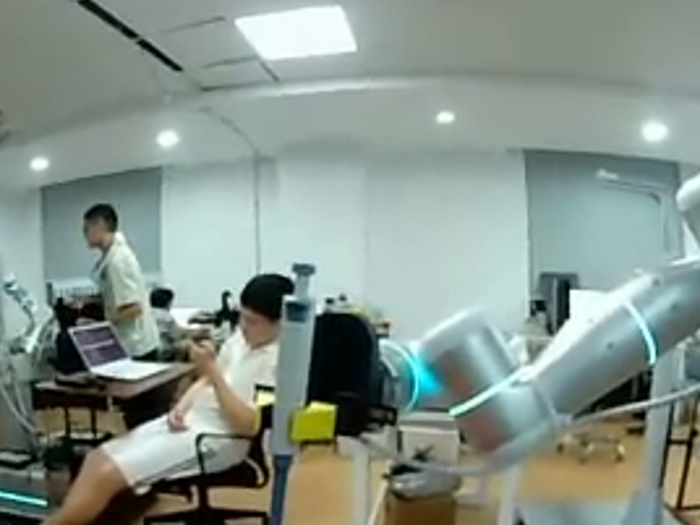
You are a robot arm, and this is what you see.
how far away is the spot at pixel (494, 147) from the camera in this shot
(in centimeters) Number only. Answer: 522.3
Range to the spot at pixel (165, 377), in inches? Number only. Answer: 95.2
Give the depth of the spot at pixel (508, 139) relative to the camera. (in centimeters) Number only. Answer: 495.7
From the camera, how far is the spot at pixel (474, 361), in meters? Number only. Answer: 0.592
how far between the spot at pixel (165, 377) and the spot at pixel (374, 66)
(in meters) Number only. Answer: 2.431
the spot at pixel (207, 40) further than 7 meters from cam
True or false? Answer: false
